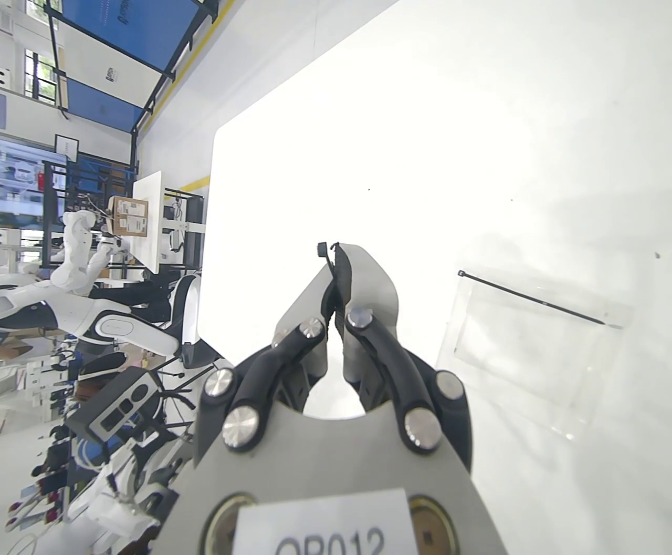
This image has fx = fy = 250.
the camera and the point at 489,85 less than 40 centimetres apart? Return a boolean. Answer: true
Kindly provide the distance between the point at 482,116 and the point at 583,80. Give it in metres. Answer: 0.066 metres
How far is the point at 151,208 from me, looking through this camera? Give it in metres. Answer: 1.440 metres
